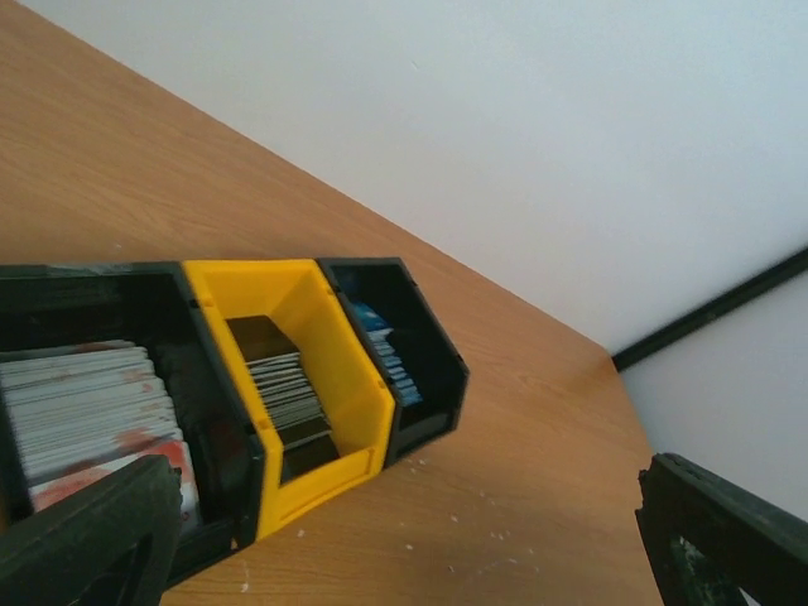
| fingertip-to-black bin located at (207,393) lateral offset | Left 12.2 cm |
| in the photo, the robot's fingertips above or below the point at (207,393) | Below |
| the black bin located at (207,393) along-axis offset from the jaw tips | 18.0 cm |
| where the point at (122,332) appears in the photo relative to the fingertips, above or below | Above |
